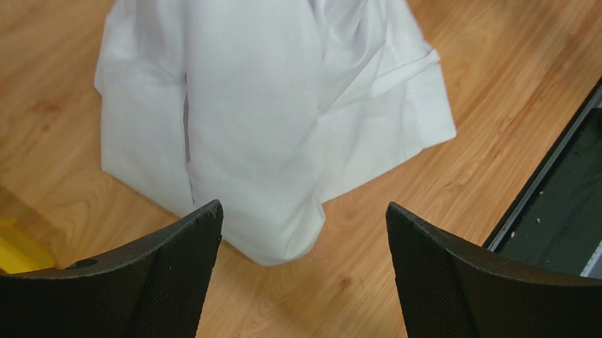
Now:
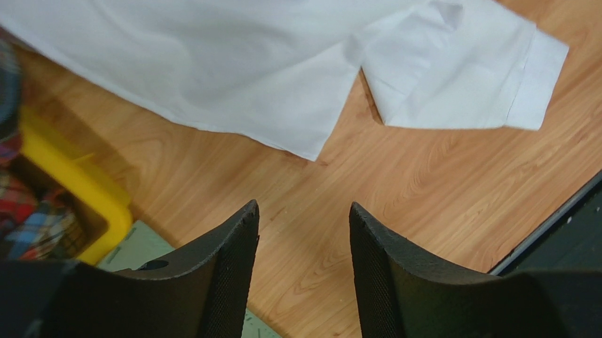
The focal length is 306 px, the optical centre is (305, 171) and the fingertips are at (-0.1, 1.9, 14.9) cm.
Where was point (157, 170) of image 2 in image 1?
[82, 231]
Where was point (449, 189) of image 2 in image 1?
[378, 217]
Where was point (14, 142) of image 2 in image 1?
out of view
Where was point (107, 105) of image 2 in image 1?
[36, 175]
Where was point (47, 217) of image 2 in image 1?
out of view
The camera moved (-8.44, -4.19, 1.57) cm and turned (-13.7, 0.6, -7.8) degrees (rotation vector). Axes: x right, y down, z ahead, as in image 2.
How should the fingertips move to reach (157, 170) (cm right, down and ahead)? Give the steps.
Match in image 1: (82, 231)
Lens distortion: small
Corrected for the turn = (82, 231) rotated by (13.7, -0.6, 7.8) degrees = (77, 127)
Parallax in x = 77 - 157 = -80 px
Pixels from centre = 77 - 305 = -228 px
Depth = (focal length * move right - pixels from centre * move ahead) / parallax = (306 * (-8.44) - (-228) * 1.57) / (-80) = (-2582.64 - (-357.96)) / (-80) = -2224.68 / (-80) = 27.8 cm
Right of the camera = (x - centre x) * depth / focal length = (157 - 305) * 27.8 / 306 = -13.4 cm
Down from the camera = (y - centre y) * depth / focal length = (170 - 171) * 27.8 / 306 = -0.1 cm
Offset = (right, down, depth) - fingertips = (-13.4, -0.1, 27.8) - (-0.1, 1.9, 14.9) = (-13.3, -2.0, 12.9) cm
Would closing now pinch that exact spot? no
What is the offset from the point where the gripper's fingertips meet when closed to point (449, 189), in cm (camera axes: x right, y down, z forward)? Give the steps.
Match in image 1: (378, 217)
Lens distortion: small
Corrected for the turn = (378, 217) rotated by (13.7, -0.6, 7.8) degrees = (372, 153)
Parallax in x = 372 - 449 = -77 px
Pixels from centre = 372 - 305 = 67 px
Depth = (focal length * move right - pixels from centre * move ahead) / parallax = (306 * (-8.44) - 67 * 1.57) / (-77) = (-2582.64 - 105.19) / (-77) = -2687.83 / (-77) = 34.9 cm
Right of the camera = (x - centre x) * depth / focal length = (449 - 305) * 34.9 / 306 = 16.4 cm
Down from the camera = (y - centre y) * depth / focal length = (189 - 171) * 34.9 / 306 = 2.1 cm
Offset = (right, down, depth) - fingertips = (16.4, 2.1, 34.9) - (-0.1, 1.9, 14.9) = (16.5, 0.2, 20.0) cm
Would closing now pinch that exact spot? no
